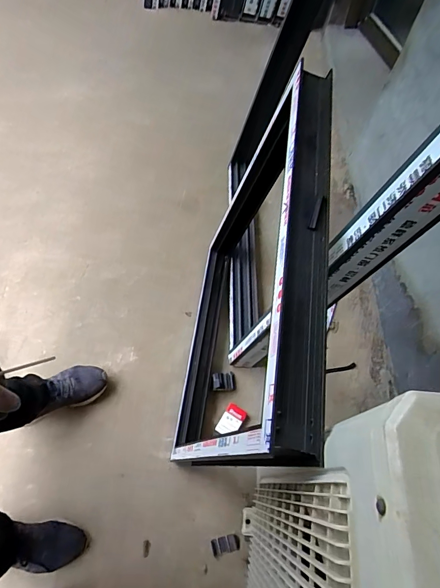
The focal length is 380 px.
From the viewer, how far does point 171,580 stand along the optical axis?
91.3 centimetres

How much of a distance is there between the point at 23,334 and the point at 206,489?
718 millimetres

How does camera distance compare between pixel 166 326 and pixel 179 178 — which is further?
pixel 179 178

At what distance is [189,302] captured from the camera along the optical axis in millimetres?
1237

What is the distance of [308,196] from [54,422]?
917mm

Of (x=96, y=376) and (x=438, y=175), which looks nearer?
(x=438, y=175)

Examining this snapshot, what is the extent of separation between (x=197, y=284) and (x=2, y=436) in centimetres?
71.7

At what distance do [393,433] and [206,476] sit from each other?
83.3cm

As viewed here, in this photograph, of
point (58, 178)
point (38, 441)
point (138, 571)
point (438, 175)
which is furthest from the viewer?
point (58, 178)

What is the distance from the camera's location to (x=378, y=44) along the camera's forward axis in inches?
74.81

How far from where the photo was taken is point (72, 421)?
3.487 ft

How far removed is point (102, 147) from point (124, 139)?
0.416 ft

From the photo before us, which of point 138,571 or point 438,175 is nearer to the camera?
point 438,175

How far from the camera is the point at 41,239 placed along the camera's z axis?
1.342 m

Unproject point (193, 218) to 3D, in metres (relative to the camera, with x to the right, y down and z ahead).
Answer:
(-0.099, -0.278, 1.398)

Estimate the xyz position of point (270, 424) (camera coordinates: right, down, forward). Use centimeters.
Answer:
(5.8, 15.1, 43.7)

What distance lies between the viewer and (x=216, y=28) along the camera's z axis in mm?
2096

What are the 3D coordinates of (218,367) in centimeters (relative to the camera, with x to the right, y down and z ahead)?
(-0.5, 21.8, 112.9)

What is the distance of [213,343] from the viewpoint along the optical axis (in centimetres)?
116.0

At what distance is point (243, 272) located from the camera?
1.283 metres

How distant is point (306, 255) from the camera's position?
572 mm

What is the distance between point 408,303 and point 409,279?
0.067 metres

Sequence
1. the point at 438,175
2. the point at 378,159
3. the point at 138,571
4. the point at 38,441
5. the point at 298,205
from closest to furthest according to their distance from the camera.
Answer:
the point at 438,175 < the point at 298,205 < the point at 138,571 < the point at 38,441 < the point at 378,159
